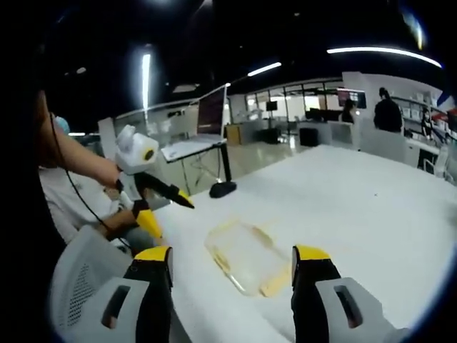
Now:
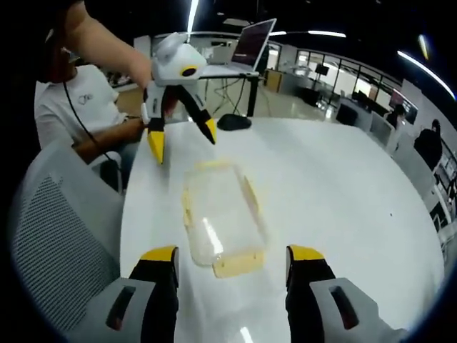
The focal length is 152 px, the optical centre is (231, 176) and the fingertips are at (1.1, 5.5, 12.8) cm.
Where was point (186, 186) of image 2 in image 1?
[213, 248]
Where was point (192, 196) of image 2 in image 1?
[223, 252]
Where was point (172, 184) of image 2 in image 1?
[195, 254]
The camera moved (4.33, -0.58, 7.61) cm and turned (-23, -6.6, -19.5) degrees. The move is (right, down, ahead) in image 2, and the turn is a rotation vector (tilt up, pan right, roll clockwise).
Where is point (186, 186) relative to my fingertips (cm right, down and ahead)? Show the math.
Same point in image 1: (213, 248)
Lens distortion: too large to triangulate
Depth by eye: about 25.8 cm
Right of the camera: about -7.9 cm
Down from the camera: about 1.9 cm
From the fingertips = (right, down, depth) - fingertips = (-7.9, 1.9, 25.8) - (1.1, 5.5, 12.8) = (-9.0, -3.6, 13.0) cm
Between the fingers? no
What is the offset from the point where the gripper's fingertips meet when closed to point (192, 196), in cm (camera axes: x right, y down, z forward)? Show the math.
Same point in image 1: (223, 252)
Lens distortion: too large to triangulate
Depth by eye: about 24.5 cm
Right of the camera: about -6.4 cm
Down from the camera: about 3.4 cm
From the fingertips = (right, down, depth) - fingertips = (-6.4, 3.4, 24.5) - (1.1, 5.5, 12.8) = (-7.5, -2.1, 11.7) cm
Between the fingers? no
